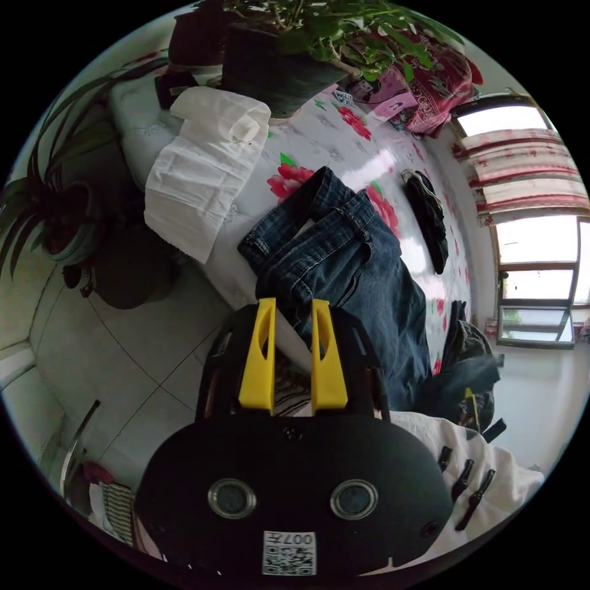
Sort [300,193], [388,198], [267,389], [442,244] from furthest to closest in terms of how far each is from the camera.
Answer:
[442,244] → [388,198] → [300,193] → [267,389]

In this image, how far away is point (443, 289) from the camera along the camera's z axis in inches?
22.04

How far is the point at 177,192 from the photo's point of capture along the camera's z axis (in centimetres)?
13.5

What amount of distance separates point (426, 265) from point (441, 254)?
3.95 inches

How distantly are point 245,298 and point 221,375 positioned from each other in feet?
0.43

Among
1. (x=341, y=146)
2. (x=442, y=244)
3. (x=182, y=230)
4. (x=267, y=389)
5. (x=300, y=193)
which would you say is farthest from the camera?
(x=442, y=244)

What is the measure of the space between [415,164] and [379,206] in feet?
1.88

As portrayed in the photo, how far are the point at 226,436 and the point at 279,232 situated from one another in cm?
17.7

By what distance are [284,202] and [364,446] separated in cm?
21.8

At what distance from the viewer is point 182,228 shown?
0.15 m

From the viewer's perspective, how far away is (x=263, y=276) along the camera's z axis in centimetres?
16.2

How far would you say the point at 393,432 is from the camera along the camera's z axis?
0.04m

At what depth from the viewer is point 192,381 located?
2.342ft

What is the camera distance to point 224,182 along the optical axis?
0.490 ft

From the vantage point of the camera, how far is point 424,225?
42.0 cm

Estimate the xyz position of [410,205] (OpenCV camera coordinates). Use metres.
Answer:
(0.339, -0.280, 0.401)

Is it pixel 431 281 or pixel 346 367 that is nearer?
pixel 346 367

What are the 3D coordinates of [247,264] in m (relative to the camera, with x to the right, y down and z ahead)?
(-0.051, -0.037, 0.176)

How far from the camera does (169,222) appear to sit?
0.15m

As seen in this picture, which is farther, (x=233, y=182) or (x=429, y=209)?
(x=429, y=209)

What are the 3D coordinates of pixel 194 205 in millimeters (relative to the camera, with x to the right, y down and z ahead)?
(-104, -96, 142)

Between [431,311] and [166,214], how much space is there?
67.7cm

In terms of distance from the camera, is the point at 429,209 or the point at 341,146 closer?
the point at 341,146
